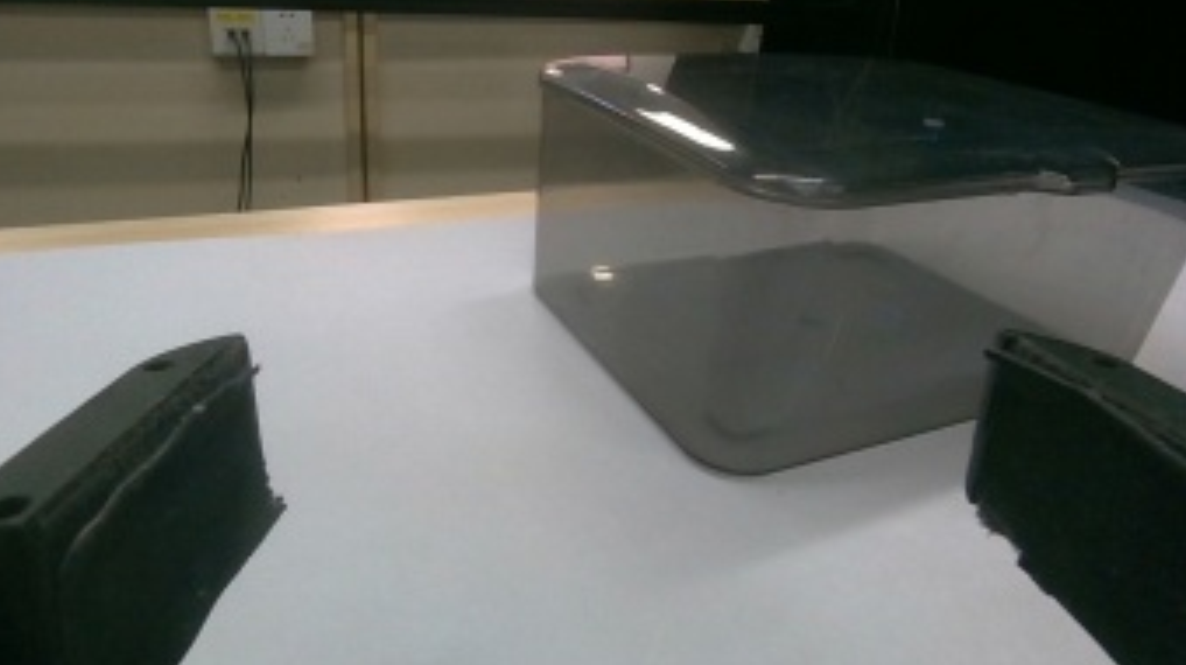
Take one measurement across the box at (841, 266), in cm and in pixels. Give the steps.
Real size ≈ 25.7 cm
Edge pixels: (537, 256), (1177, 278)
Size in pixels = √((1177 − 537)² + (278 − 256)²) = 640 px
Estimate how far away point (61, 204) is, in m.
1.312
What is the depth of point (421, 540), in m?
0.215
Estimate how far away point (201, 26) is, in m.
1.273
